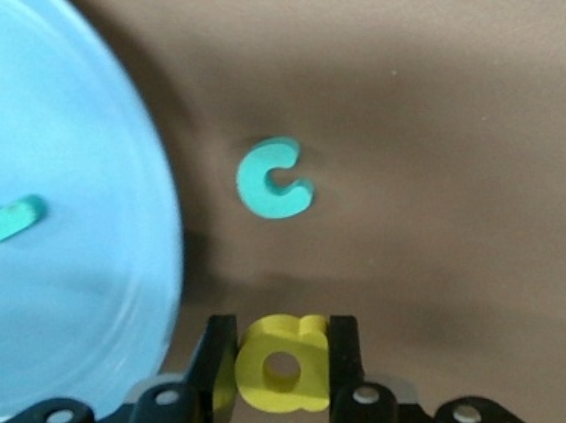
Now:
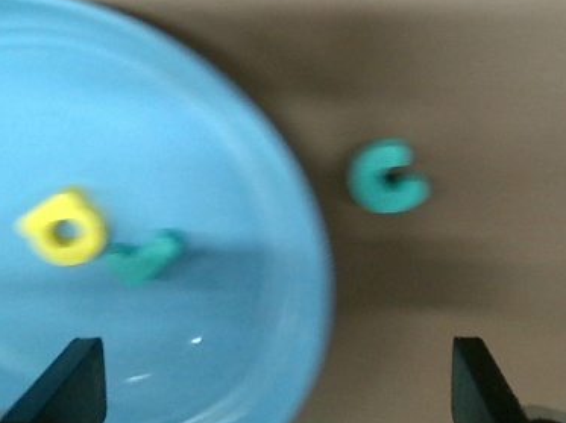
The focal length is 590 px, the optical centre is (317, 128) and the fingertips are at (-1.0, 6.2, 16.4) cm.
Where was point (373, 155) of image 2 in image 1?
[264, 152]
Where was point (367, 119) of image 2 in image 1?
[270, 112]
